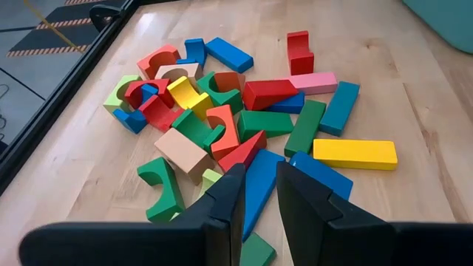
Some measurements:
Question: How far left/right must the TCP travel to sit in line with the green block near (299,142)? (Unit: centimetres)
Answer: 5.3 centimetres right

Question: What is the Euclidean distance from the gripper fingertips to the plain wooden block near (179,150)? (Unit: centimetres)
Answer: roughly 16.0 centimetres

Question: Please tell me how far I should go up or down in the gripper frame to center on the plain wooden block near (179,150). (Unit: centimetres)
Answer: 4.5 centimetres down

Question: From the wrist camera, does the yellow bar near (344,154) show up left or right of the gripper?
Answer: right

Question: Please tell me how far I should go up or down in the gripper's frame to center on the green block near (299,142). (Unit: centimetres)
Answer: 3.7 centimetres down

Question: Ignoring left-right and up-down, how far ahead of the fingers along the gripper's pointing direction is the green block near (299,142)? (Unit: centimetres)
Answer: roughly 13.6 centimetres

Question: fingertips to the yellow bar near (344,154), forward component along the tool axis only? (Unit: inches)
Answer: roughly 4.6 inches

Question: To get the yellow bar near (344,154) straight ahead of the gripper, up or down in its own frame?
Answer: down

